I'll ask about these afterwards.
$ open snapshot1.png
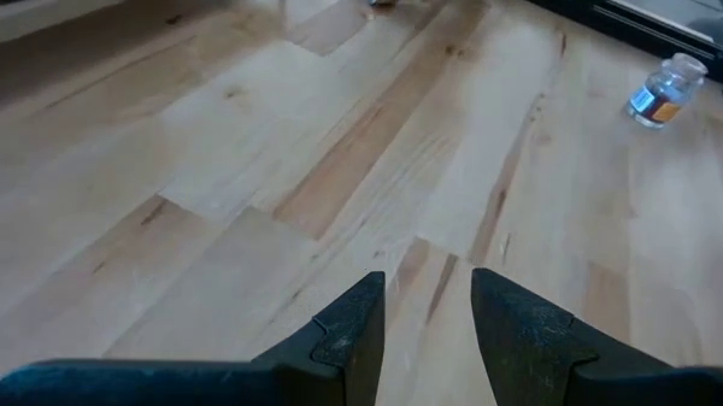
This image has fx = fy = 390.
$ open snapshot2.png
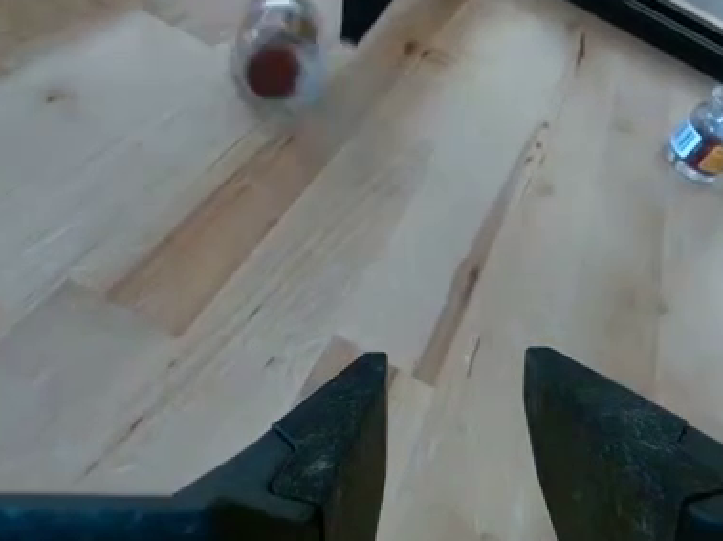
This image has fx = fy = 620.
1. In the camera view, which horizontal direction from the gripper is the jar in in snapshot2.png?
Right.
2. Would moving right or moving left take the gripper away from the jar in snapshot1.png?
Left.
